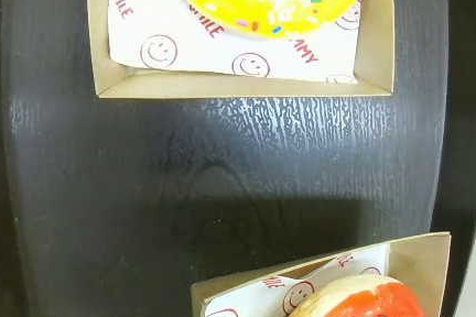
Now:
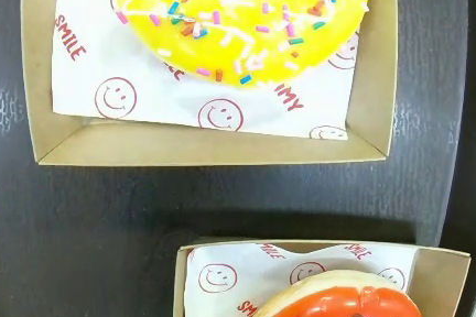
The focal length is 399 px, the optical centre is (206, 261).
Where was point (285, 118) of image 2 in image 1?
[305, 68]
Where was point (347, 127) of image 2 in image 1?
[355, 75]
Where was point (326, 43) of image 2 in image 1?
[339, 3]
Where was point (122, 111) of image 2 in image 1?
[165, 63]
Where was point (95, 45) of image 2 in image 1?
[140, 7]
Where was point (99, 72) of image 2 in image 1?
[144, 29]
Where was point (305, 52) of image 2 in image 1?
[323, 9]
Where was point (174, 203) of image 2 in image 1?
[208, 145]
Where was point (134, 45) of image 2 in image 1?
[177, 7]
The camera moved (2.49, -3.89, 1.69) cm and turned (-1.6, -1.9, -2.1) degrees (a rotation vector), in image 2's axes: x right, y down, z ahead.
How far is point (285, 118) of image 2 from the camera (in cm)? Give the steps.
In image 1: (305, 68)
Lens distortion: too large to triangulate
Depth ~ 15.4 cm
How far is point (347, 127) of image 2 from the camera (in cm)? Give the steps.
In image 1: (355, 75)
Lens distortion: too large to triangulate
Depth ~ 15.5 cm
